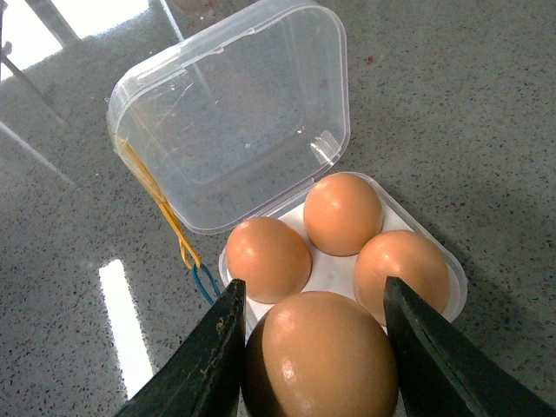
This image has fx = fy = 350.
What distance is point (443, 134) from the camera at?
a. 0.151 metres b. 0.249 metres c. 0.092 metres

b. 0.249 metres

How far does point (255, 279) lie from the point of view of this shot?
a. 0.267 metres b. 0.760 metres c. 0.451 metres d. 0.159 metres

d. 0.159 metres

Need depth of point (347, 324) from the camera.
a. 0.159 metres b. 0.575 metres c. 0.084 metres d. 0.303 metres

c. 0.084 metres

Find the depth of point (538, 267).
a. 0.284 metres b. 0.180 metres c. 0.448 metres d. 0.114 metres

b. 0.180 metres

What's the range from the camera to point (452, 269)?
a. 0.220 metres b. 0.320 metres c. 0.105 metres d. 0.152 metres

d. 0.152 metres

